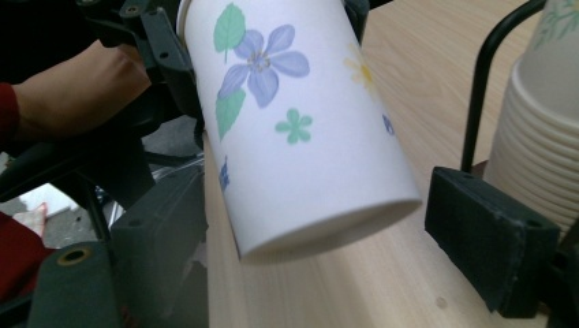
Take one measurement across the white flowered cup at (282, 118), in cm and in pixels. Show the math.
Physical span ≈ 3.8 cm
Opposite edges: (209, 139), (376, 93)
Span in pixels = √((376 − 209)² + (139 − 93)²) = 173 px
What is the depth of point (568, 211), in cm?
12.3
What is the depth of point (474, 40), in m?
0.329
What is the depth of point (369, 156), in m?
0.054
